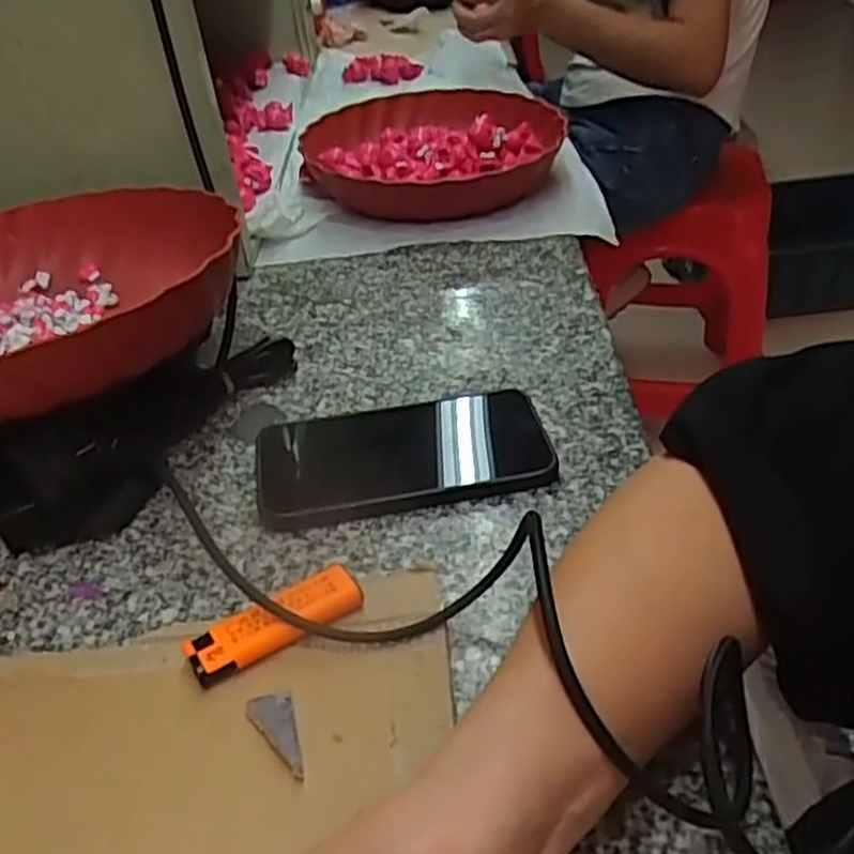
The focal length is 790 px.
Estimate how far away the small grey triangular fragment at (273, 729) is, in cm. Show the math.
Opposite edges: (283, 692), (298, 781)
Real size ≈ 3.6 cm
Size in pixels = sqrt((298 - 283)^2 + (781 - 692)^2) = 90 px
Distance = focal length * real size / size in pixels = 790 * 3.6 / 90 = 31.6 cm
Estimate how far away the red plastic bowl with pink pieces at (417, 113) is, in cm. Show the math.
Opposite edges: (300, 151), (566, 135)
Real size ≈ 26.7 cm
Size in pixels = sqrt((566 - 300)^2 + (151 - 135)^2) = 266 px
Distance = focal length * real size / size in pixels = 790 * 26.7 / 266 = 79.3 cm
